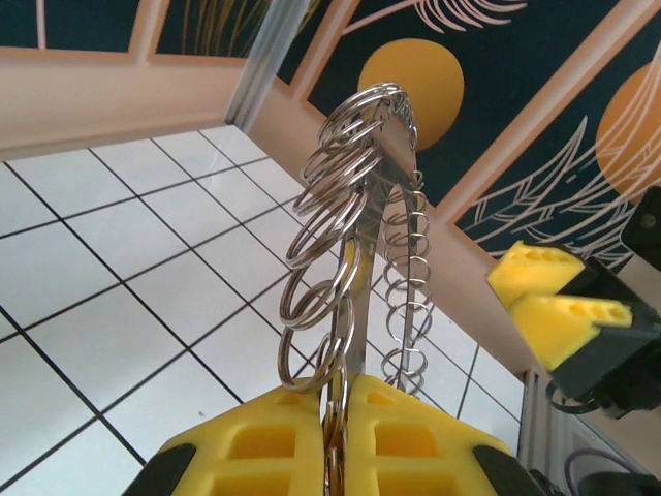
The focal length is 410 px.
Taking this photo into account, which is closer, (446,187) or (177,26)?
(177,26)

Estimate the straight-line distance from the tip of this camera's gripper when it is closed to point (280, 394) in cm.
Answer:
1.7

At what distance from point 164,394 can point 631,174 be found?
2.131 ft

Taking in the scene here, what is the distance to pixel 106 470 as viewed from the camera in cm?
31.1

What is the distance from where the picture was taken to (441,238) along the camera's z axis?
723 mm

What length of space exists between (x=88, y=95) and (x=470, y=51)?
1.762ft

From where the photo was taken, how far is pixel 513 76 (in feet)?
1.937

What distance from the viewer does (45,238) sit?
0.415 metres

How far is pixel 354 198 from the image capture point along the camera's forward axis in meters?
0.079

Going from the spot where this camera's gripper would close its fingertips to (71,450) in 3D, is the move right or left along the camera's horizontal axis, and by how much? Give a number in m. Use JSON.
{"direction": "left", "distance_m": 0.197}

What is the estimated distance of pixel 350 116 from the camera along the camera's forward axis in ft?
0.311

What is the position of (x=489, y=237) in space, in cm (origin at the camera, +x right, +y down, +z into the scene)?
(27.0, -2.2, 68.5)

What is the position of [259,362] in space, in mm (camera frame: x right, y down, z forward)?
(-75, 123, 448)

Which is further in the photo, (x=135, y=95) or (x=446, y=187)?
(x=446, y=187)

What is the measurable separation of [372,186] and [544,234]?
650mm

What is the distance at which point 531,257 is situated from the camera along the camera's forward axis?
0.255 meters

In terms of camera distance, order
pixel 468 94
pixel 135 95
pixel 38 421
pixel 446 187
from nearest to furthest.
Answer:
pixel 38 421, pixel 135 95, pixel 468 94, pixel 446 187

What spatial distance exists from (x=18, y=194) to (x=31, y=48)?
0.513ft

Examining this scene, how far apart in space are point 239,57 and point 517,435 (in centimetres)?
75.4

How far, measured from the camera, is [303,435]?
0.067 metres

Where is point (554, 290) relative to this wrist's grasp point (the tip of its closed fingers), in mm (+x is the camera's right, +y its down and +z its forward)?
(139, -9, 158)

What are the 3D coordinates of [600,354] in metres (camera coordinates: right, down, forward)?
(0.141, 0.054, 0.210)

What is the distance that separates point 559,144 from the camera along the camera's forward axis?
23.32 inches

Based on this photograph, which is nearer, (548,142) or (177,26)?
(177,26)

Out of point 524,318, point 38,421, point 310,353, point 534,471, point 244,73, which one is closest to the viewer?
point 524,318

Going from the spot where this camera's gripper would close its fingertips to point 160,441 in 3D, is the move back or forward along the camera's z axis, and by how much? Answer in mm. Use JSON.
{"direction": "forward", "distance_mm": 249}

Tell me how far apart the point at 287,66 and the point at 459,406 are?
25.08 inches
